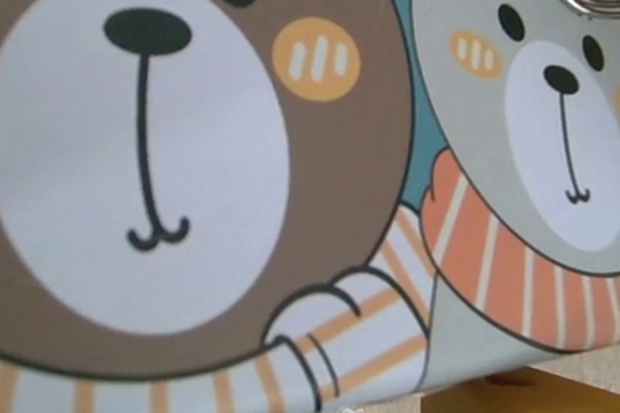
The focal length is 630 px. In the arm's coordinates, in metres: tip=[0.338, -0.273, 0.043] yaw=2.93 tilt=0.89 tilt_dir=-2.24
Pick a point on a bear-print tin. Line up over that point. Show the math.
Bear-print tin: pixel (183, 111)
Spot straight below the gripper: (259, 380)
Error right in the image: about -0.032 m
Error up in the image: about 0.021 m
Image right, in the arm's axes = (cos(yaw), sin(yaw)) = (cos(2.93), sin(2.93)) = (-0.978, 0.210)
Image up, in the arm's axes = (-sin(yaw), cos(yaw)) = (-0.210, -0.978)
Move = error right * image right + error up * image up = -0.032 * (-0.978, 0.210) + 0.021 * (-0.210, -0.978) = (0.027, -0.027) m
New position = tip + move = (0.338, -0.273) + (0.027, -0.027) = (0.365, -0.300) m
Distance to move = sqrt(0.027^2 + (-0.027)^2) = 0.038 m
Lined up already (within 0.02 m)? 0.038 >= 0.02, so no
